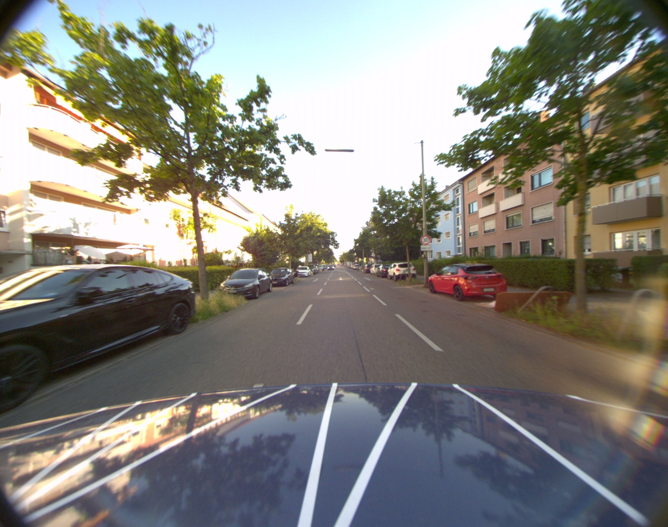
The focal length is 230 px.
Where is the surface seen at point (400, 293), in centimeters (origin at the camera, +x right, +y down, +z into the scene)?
(353, 150, 1264)

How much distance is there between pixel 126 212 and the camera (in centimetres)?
1828

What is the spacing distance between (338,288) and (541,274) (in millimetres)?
10215

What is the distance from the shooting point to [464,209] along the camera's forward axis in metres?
30.3

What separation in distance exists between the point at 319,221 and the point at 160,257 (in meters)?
27.8

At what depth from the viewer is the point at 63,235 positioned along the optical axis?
12.6 meters

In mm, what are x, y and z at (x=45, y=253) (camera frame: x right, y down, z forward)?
(-16355, -700, 13253)

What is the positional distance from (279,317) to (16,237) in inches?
599

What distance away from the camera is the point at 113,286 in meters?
4.58

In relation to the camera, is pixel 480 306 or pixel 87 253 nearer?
pixel 480 306

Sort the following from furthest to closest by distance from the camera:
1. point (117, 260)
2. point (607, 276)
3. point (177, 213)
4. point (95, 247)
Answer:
1. point (177, 213)
2. point (117, 260)
3. point (95, 247)
4. point (607, 276)

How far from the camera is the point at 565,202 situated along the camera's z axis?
6.12m

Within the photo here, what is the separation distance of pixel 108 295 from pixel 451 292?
10572mm

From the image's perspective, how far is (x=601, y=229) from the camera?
47.8 feet

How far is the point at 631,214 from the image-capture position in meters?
12.5

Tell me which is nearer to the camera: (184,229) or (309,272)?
(184,229)

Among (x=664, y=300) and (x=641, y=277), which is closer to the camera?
(x=664, y=300)

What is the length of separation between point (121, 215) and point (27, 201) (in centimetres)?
602

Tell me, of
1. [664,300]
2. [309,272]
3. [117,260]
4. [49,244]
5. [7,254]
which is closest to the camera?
[664,300]

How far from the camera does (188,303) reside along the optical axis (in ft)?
19.7

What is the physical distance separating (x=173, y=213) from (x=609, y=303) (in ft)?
99.5

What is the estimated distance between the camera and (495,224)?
24740 mm

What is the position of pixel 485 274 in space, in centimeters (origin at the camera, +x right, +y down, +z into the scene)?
(558, 32, 872)
